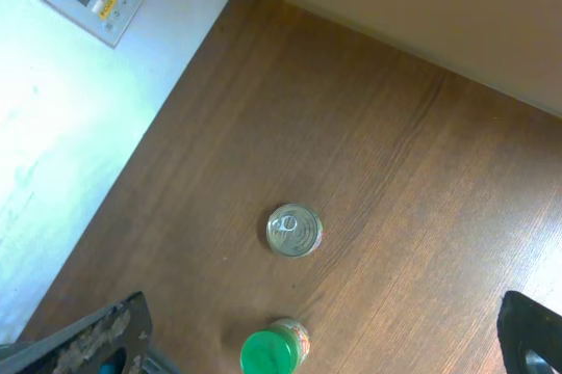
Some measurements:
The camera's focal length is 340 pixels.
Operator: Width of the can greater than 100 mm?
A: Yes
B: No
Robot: B
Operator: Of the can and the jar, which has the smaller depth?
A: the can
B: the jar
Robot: B
